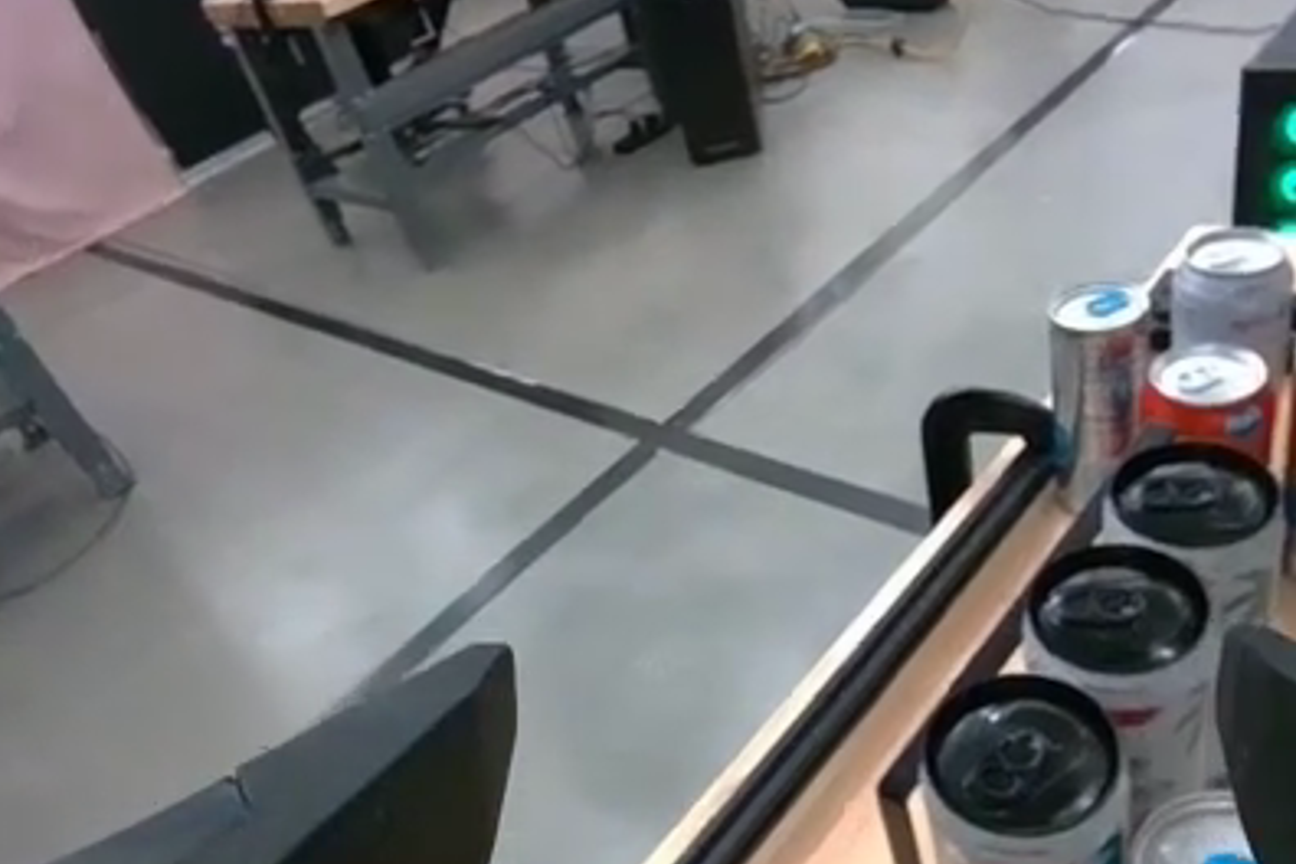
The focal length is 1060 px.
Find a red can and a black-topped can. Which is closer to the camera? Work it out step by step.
Red can: at (1209, 400), depth ≈ 51.1 cm
Black-topped can: at (1120, 630), depth ≈ 32.4 cm
Depths: 32.4 < 51.1
Closer: black-topped can
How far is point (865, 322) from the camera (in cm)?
258.1
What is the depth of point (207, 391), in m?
3.06
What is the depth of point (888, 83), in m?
3.83
